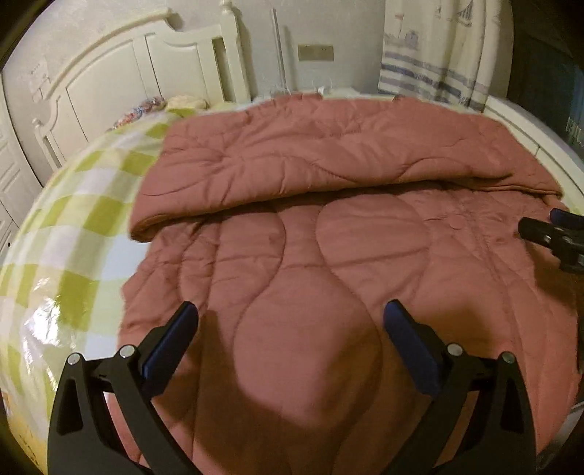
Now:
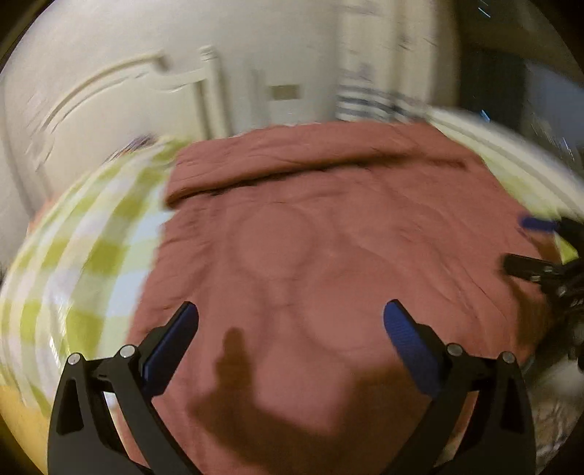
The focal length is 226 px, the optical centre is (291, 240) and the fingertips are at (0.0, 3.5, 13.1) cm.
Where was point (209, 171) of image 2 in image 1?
[196, 182]
